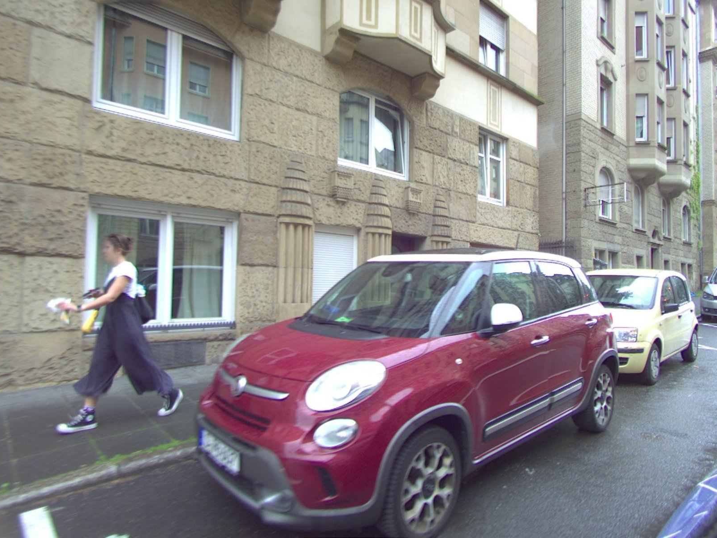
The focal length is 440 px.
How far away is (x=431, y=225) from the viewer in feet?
31.5

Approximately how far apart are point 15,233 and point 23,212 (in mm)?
246

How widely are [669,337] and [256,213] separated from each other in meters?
6.22

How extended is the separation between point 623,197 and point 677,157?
5584mm

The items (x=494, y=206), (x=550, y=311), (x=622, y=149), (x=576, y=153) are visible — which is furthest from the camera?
(x=622, y=149)

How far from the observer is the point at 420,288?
463 centimetres

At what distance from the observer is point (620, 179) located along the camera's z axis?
16.9 m

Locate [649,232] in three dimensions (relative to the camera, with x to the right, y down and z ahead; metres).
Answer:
(12.31, -1.51, 18.90)

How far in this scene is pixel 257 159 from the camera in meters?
6.87

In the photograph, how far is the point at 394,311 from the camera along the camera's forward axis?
4.51m

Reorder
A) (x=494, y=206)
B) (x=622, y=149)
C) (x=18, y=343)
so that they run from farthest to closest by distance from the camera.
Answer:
(x=622, y=149) → (x=494, y=206) → (x=18, y=343)

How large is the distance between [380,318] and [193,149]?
3.78 m

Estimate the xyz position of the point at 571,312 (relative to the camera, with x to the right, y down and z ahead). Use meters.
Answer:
(1.81, 0.36, 3.81)

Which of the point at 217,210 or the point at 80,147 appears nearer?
the point at 80,147

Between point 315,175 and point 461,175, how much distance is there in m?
4.21

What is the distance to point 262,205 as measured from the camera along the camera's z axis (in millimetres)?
6893

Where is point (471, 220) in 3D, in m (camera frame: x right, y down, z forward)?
(2.69, -1.11, 10.60)

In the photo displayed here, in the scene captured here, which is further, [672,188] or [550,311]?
[672,188]

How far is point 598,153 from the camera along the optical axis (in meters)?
15.5

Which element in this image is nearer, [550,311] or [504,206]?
[550,311]

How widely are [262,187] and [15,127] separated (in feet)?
10.1

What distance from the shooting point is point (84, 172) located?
536 centimetres

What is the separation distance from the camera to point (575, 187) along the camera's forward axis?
15.0 m
